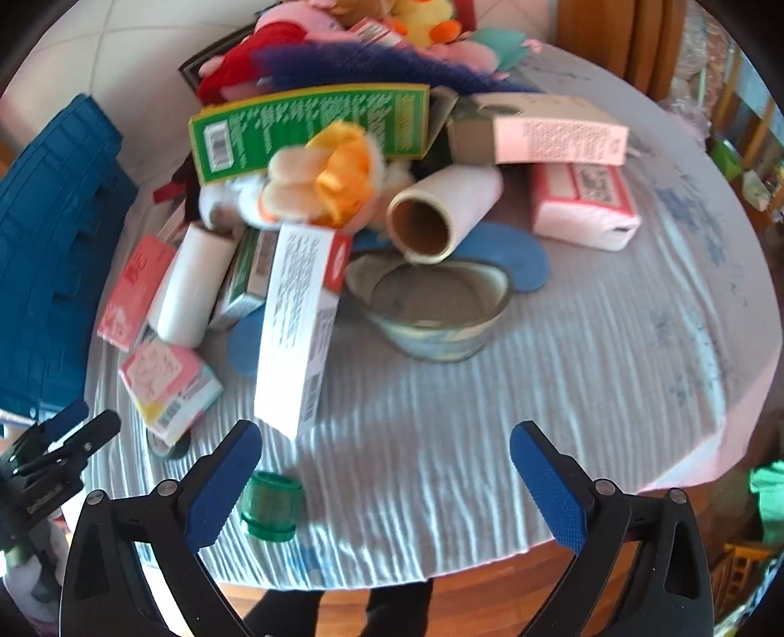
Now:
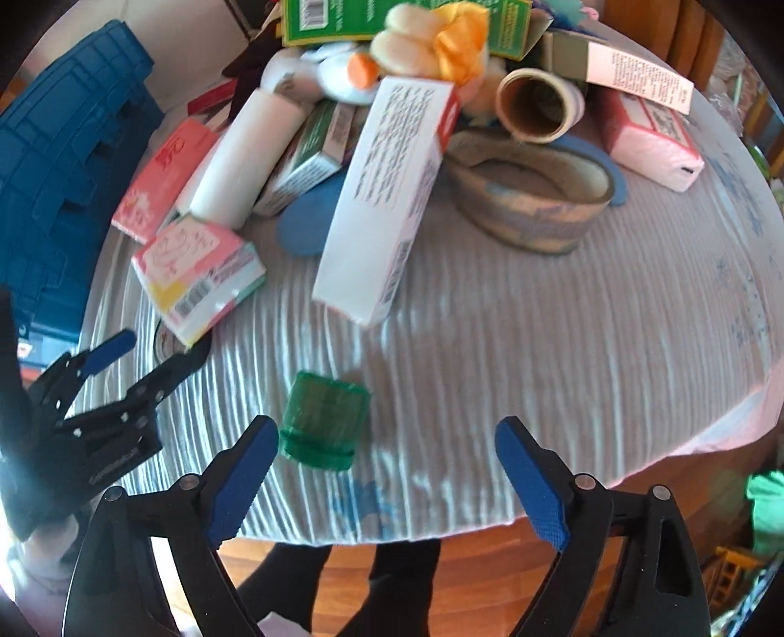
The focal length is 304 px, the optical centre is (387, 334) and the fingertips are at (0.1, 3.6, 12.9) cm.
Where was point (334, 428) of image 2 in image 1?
[278, 515]
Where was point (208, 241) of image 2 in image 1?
[174, 365]
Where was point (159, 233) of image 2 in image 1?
[137, 348]
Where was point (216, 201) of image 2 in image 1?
[175, 329]
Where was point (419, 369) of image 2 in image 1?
[339, 468]
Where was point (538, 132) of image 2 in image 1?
[431, 249]
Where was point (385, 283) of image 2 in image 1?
[303, 408]
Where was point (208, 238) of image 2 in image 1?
[174, 363]
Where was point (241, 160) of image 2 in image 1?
[189, 293]
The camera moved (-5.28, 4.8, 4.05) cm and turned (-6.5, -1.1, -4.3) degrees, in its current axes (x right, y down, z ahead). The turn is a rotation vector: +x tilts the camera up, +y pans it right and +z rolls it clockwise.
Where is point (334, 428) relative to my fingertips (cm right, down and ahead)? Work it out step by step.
Same point in image 1: (278, 515)
Lens distortion: too large to triangulate
Estimated depth ~ 13.3 cm
Right of the camera ~ -2.4 cm
Down from the camera ~ 4.3 cm
From the fingertips = (right, down, depth) - fingertips = (-2.4, 4.3, 13.3) - (0.1, 3.6, 12.9) = (-2.5, 0.7, 0.4) cm
If I closed now, would that point be between the fingertips? maybe
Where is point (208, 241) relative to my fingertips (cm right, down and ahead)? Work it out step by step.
Same point in image 1: (174, 365)
Lens distortion: too large to triangulate
Estimated depth ~ 15.9 cm
Right of the camera ~ -11.2 cm
Down from the camera ~ -5.8 cm
From the fingertips = (right, down, depth) - fingertips = (-11.2, -5.8, 15.9) - (0.1, 3.6, 12.9) = (-11.3, -9.4, 3.0) cm
If I closed now, would that point be between the fingertips? no
